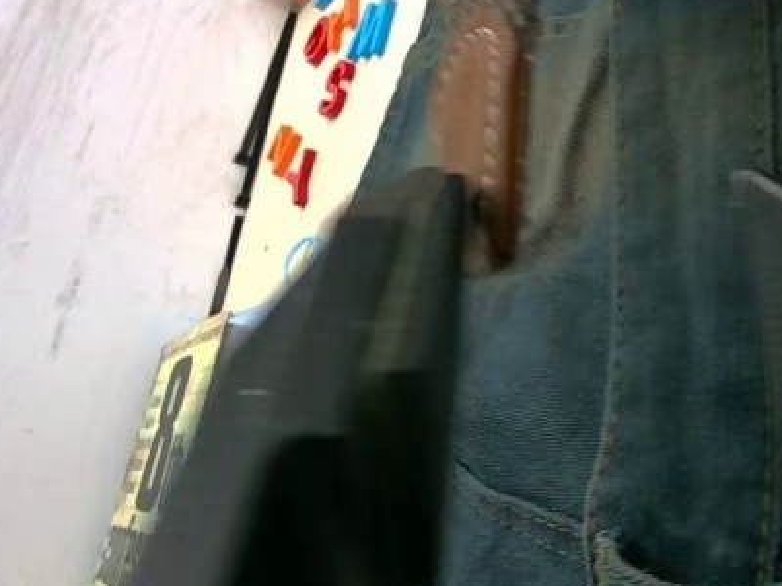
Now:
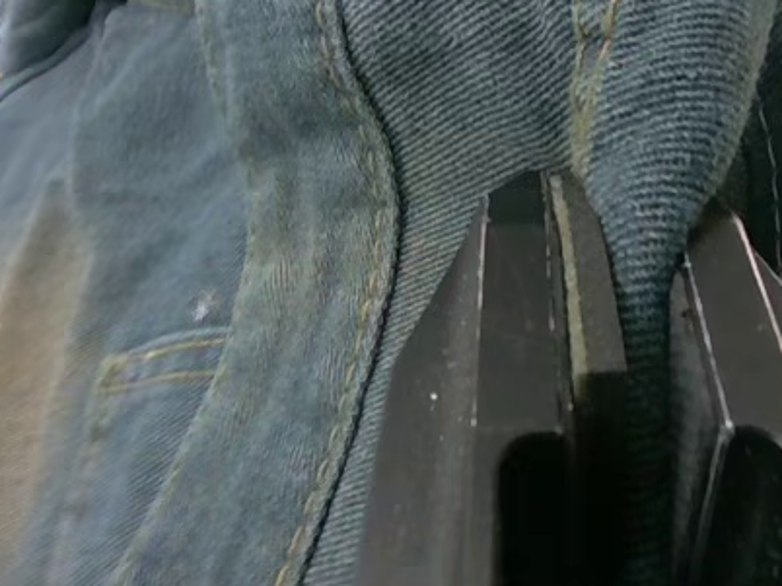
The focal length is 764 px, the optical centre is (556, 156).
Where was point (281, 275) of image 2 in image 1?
out of view
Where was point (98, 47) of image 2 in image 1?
[472, 407]
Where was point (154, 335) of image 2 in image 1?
out of view
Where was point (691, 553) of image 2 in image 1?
on the gripper
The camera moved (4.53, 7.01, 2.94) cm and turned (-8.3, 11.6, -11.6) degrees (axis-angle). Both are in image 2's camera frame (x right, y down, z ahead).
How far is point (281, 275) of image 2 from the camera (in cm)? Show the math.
Same point in image 1: out of view, so can't triangulate
Depth by eye ≈ 12.6 cm
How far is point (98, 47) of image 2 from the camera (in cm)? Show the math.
Same point in image 1: (472, 407)
Lens distortion: small
With the camera's turn undone = (472, 407) rotated by (8.3, -11.6, 11.6) degrees = (277, 261)
Shift in y = 261 - 47 = 214 px
Pixels from centre = 261 - 156 = 105 px
Depth = (focal length · move down - pixels from centre · move ahead) / shift = (764 · 7.01 - 105 · 2.94) / 214 = (5355.64 - 308.7) / 214 = 5046.94 / 214 = 23.6 cm
